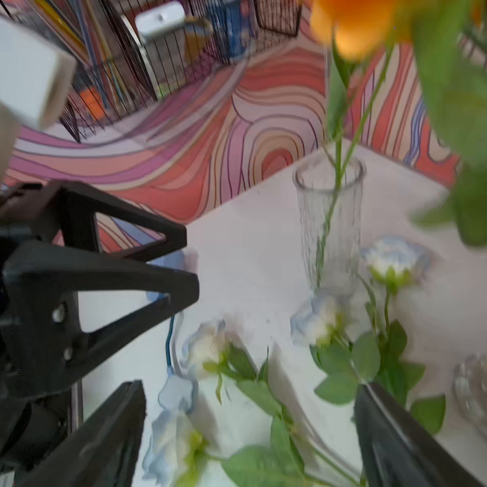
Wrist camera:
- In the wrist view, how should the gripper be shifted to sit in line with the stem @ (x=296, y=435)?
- Needs 4.8 centimeters right and 24.4 centimeters down to point at the stem @ (x=296, y=435).
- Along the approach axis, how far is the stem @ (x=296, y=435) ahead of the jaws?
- Approximately 13.0 centimeters.
